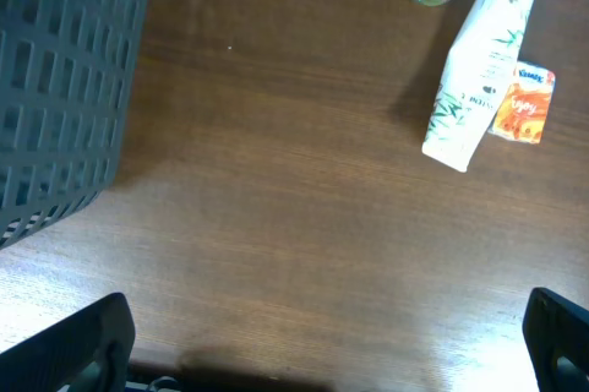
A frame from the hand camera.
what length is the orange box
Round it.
8 cm
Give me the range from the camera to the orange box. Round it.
40 cm
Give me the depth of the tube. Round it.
39 cm
